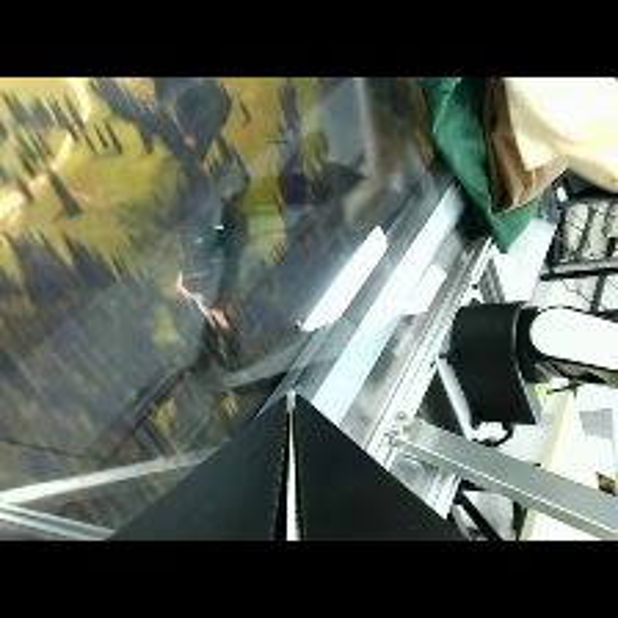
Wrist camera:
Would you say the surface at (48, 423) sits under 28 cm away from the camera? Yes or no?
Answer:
No
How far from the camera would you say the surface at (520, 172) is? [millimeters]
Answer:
832
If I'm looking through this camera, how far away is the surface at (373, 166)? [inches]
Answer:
27.1
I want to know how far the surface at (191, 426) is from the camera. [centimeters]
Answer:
47.7
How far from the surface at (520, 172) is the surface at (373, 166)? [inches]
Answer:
9.8
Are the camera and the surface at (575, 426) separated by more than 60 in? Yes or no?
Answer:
No
